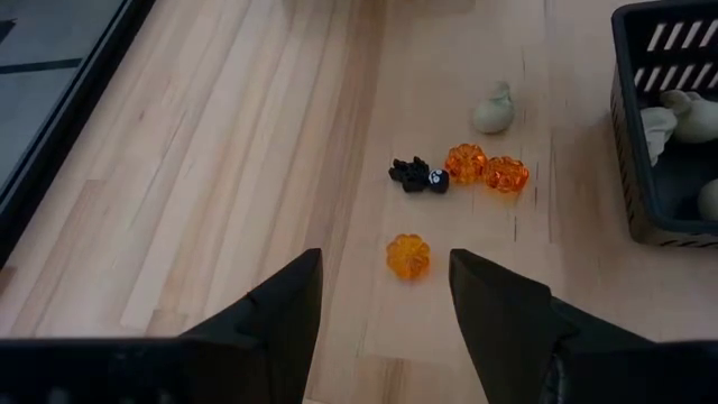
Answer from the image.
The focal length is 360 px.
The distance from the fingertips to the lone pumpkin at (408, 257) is 0.08 metres.
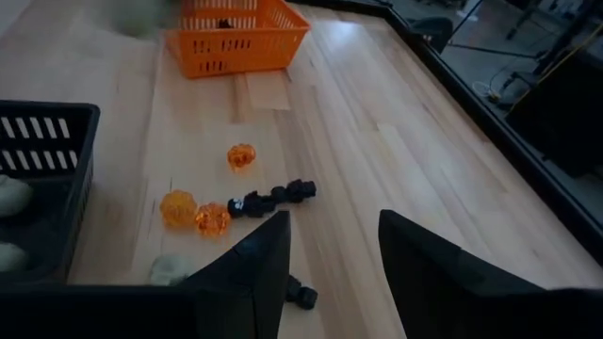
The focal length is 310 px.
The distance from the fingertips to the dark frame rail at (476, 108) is 0.38 metres.
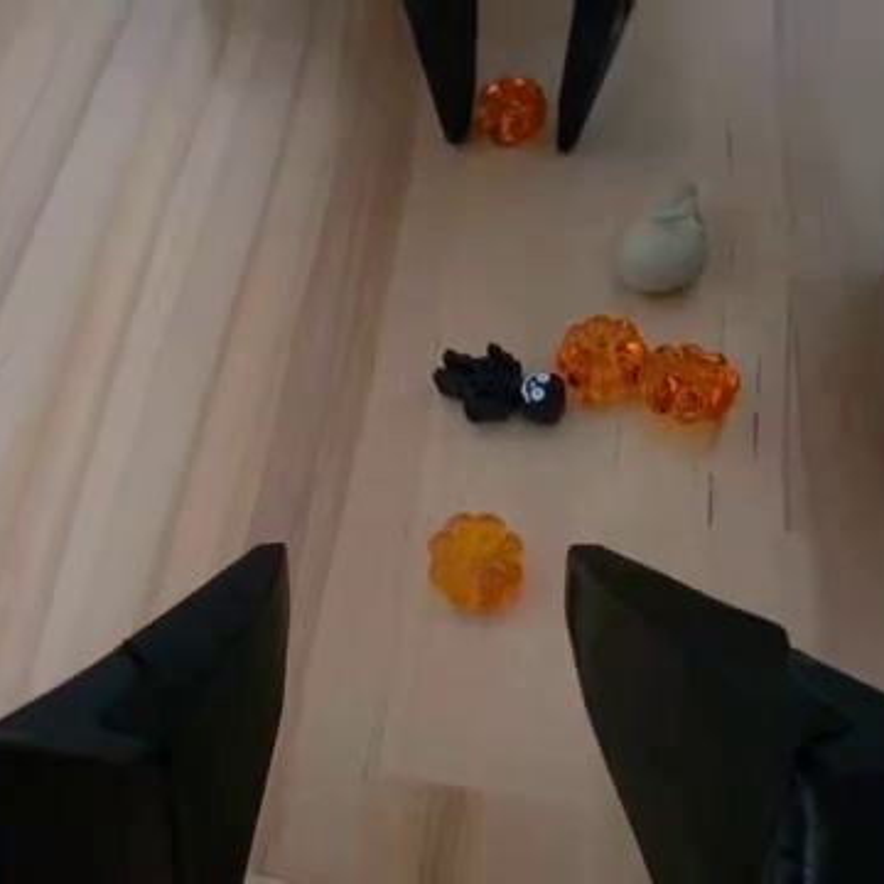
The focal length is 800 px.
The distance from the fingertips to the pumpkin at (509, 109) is 0.20 metres.
